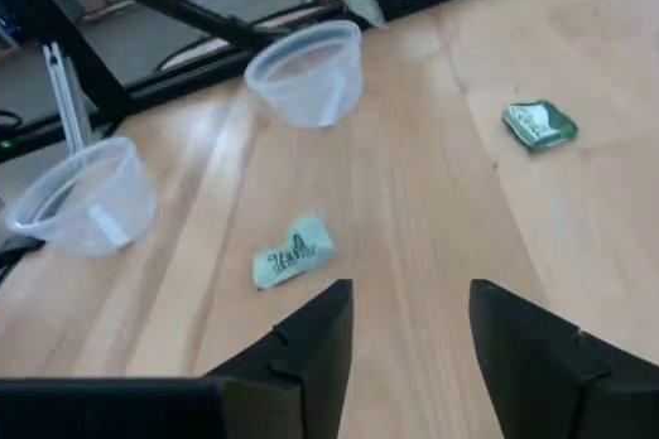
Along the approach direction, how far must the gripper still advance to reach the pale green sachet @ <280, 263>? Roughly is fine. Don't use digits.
thirteen centimetres

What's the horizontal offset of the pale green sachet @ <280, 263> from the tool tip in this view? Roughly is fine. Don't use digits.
seven centimetres left

